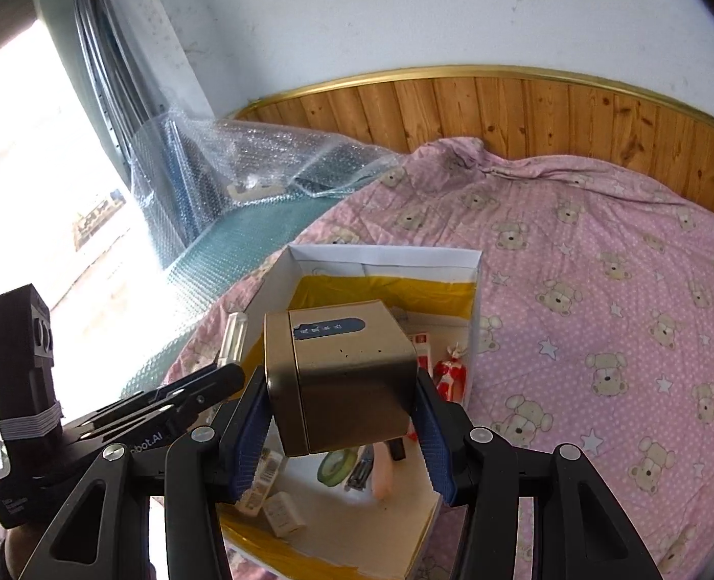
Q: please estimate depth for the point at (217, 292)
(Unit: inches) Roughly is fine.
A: That's 23in.
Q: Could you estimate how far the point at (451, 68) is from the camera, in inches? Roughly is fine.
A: Around 19in.
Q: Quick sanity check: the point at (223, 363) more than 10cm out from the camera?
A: Yes
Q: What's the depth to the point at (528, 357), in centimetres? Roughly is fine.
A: It's 32cm away.
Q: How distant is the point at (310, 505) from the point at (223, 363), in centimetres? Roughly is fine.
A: About 19cm, straight-line.
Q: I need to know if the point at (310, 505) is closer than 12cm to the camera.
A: No
